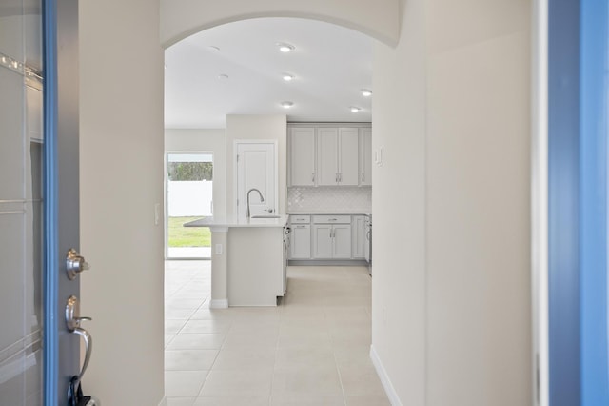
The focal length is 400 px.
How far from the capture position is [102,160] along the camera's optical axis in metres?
1.52

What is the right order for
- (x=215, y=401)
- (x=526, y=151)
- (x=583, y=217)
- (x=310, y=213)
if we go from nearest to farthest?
(x=583, y=217) → (x=526, y=151) → (x=215, y=401) → (x=310, y=213)

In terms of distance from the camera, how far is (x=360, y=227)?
7.09 meters

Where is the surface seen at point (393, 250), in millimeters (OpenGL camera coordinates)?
(543, -288, -2418)

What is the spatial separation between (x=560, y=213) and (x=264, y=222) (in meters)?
3.96

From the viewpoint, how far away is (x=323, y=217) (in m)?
7.12

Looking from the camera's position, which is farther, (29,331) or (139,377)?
(139,377)

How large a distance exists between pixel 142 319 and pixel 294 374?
4.27 ft

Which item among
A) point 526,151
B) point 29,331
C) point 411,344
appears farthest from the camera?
point 411,344

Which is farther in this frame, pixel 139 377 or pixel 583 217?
pixel 139 377

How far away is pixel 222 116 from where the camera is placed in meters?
6.79

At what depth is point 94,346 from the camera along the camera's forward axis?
1.48 m

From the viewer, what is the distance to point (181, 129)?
25.7 ft

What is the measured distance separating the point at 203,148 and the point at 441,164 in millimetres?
6677

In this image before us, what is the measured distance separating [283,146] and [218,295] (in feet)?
10.0

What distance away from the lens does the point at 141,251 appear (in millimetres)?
1930

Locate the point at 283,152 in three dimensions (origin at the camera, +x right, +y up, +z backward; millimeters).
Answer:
(-363, 846, -6711)

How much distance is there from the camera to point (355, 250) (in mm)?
7082

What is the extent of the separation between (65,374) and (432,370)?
58.1 inches

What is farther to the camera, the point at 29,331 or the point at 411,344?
the point at 411,344

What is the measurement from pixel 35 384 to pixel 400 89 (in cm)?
206

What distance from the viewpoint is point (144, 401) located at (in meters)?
1.98

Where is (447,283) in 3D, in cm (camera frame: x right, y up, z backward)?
(63, -35, -175)
